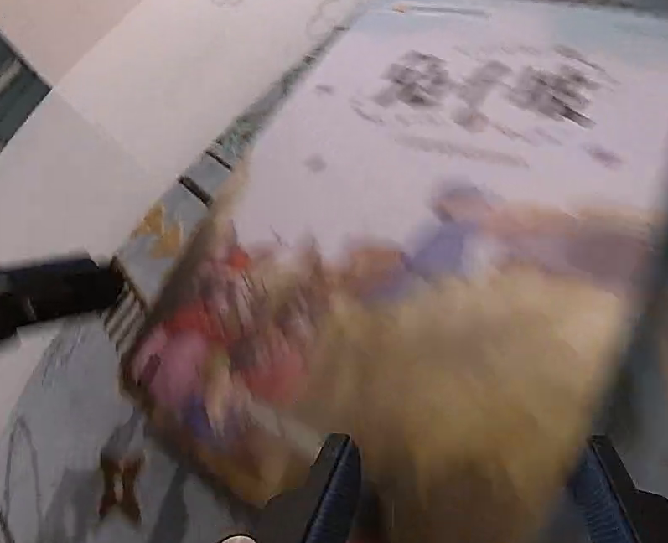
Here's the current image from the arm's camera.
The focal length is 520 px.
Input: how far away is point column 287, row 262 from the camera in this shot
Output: 17.6 centimetres
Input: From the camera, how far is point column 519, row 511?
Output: 11.2 centimetres
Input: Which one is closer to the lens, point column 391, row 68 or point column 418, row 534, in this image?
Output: Point column 418, row 534
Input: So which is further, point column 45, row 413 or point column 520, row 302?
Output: Point column 45, row 413
